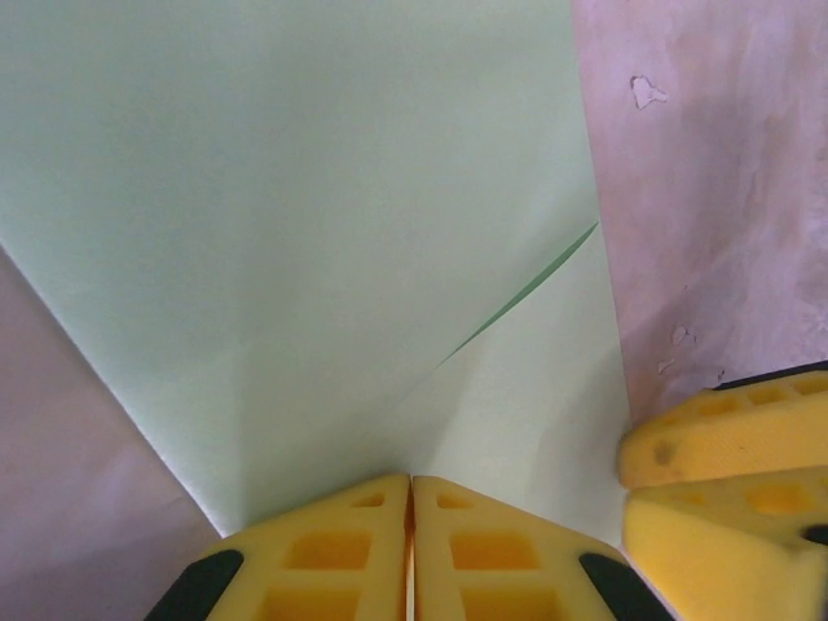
> For alignment with the paper located at (272, 203), how much vertical motion in the tool frame does the gripper need?
up: 5.5 centimeters
> So how far away from us is the paper located at (272, 203) in this picture?
about 6.8 centimeters
